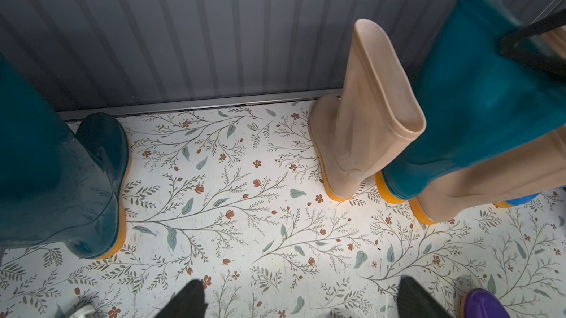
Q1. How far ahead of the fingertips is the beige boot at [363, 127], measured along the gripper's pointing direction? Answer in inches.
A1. 9.2 inches

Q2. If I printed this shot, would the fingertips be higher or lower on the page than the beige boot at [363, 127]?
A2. lower

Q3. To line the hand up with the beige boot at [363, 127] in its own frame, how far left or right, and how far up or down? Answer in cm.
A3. 8.3 centimeters to the right, 2.9 centimeters down

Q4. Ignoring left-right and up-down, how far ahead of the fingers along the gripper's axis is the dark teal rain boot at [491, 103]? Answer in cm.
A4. 18.3 centimeters

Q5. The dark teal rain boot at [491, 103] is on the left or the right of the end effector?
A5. right

